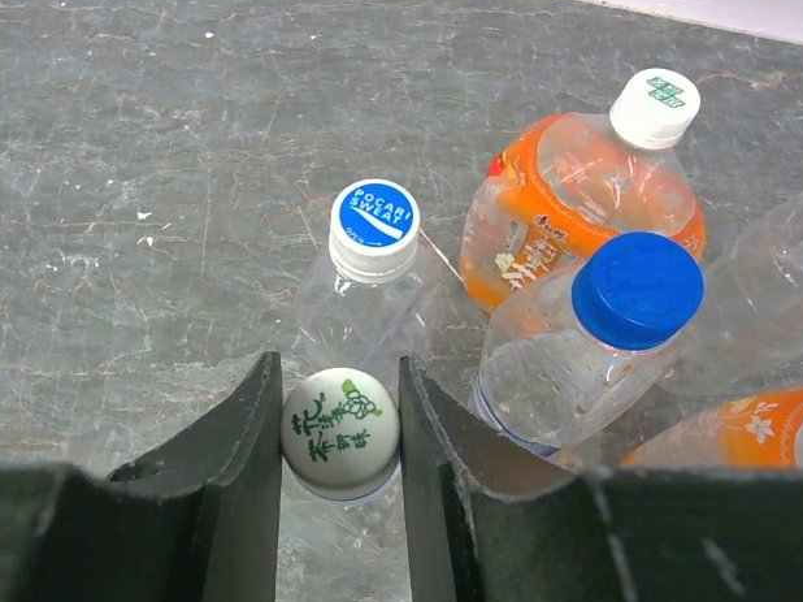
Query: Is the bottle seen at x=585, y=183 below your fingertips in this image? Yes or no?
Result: No.
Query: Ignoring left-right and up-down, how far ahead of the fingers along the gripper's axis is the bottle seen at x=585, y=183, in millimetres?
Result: That'd be 125 millimetres.
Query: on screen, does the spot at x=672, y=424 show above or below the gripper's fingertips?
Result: In the picture, the spot at x=672, y=424 is below the gripper's fingertips.
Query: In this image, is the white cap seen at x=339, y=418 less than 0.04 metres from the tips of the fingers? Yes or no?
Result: Yes
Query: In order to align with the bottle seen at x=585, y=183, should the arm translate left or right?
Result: Hmm, right.
